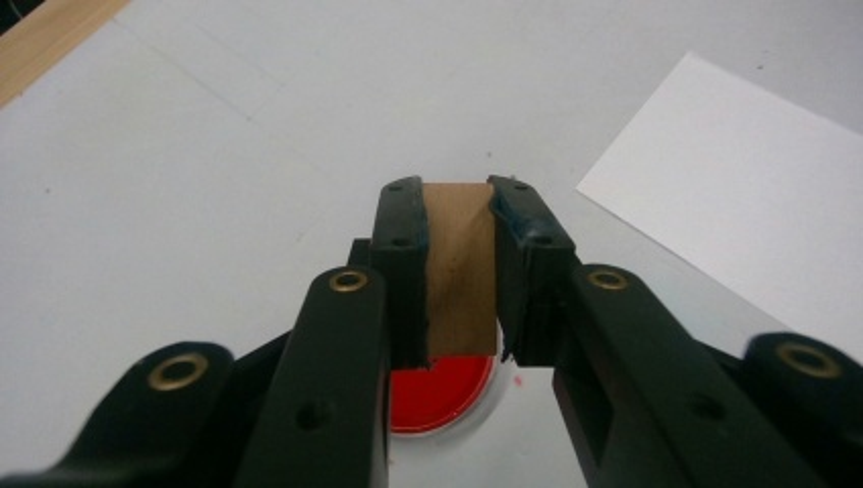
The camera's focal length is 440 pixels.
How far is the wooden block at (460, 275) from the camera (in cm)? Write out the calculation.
Real size: about 4.0 cm
Endpoints: (458, 183), (463, 353)
Apparent size = sqrt((463 - 458)^2 + (353 - 183)^2) = 170 px
Depth = focal length * real size / apparent size = 440 * 4.0 / 170 = 10.4 cm
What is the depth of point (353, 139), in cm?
25.1
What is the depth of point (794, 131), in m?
0.220
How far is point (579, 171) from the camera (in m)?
0.227
